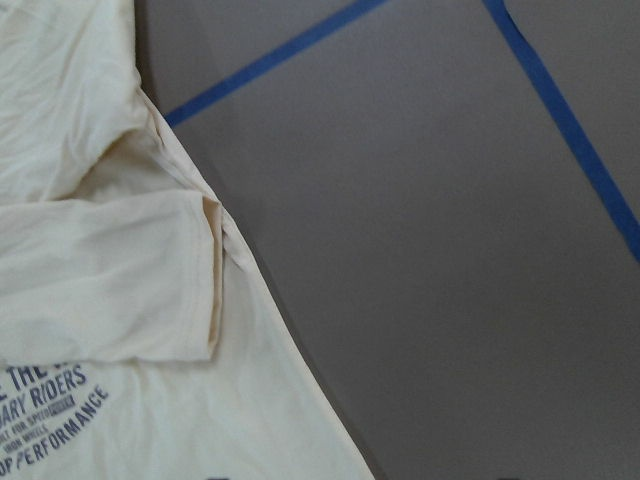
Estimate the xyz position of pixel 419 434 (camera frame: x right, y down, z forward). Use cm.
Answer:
(5.0, 9.9, 23.4)

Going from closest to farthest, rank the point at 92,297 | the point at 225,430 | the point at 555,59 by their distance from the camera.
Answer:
1. the point at 555,59
2. the point at 225,430
3. the point at 92,297

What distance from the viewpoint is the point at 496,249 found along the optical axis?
9.11 inches

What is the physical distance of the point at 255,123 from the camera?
0.261 m

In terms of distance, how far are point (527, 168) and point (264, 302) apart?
15.2cm

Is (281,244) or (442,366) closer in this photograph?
(442,366)

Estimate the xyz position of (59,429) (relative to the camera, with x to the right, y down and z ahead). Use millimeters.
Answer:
(-157, 114, 276)

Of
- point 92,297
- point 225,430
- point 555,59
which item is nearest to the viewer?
point 555,59

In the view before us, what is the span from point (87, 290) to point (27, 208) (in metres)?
0.063

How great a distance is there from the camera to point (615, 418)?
8.50 inches

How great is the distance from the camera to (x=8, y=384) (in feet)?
0.930

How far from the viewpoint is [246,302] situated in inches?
10.04

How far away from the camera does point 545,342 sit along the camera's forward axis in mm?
224

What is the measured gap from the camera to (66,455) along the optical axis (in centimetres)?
27.3

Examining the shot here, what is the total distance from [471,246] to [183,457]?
0.195 metres

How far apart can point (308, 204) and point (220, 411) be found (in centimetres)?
12.4

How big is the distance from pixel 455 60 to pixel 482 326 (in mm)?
137

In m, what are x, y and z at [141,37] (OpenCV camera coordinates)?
(-0.109, -0.122, 0.280)

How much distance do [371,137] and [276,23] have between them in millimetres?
87

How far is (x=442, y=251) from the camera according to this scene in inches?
9.32

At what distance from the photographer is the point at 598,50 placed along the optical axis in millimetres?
225

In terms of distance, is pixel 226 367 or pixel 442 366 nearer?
pixel 442 366

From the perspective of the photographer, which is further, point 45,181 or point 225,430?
point 45,181
